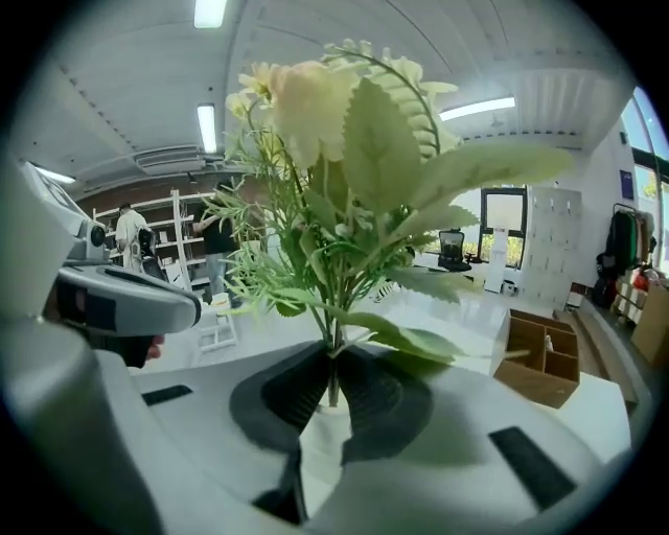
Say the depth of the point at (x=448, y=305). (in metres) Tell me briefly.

Approximately 1.82 m.

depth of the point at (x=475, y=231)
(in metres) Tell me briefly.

Approximately 2.57 m.

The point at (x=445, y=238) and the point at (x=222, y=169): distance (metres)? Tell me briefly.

Just about 4.65 m.

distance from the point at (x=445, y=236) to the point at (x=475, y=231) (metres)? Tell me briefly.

Looks like 0.88 m.

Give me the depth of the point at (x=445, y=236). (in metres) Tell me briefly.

The camera is 2.51 m from the point at (x=445, y=236).

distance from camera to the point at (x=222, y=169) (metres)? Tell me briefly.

Around 2.61 m.

